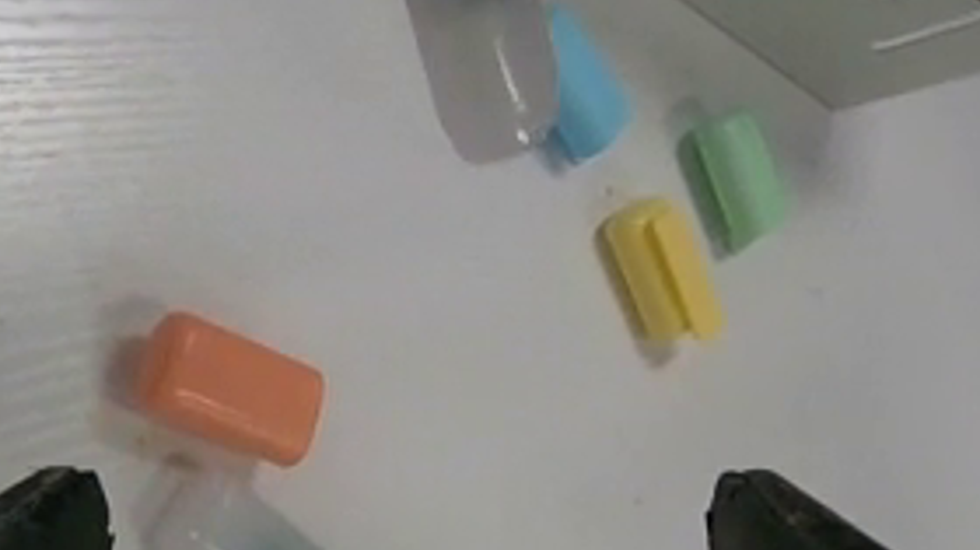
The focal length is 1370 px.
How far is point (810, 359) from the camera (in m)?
0.468
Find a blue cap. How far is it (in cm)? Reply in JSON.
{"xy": [593, 99], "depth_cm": 38.3}
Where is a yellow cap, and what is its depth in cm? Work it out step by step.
Location: (652, 253)
Edge pixels: (635, 204), (687, 334)
Span in the image = √((687 − 635)² + (334 − 204)²) = 140 px
Actual span ≈ 4.1 cm
Distance from the camera = focal length × actual span / span in the image = 1370 × 4.1 / 140 = 40.1 cm
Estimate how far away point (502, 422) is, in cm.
36.4
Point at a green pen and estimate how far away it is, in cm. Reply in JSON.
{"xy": [225, 544], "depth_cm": 29.2}
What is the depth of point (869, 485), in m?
0.483
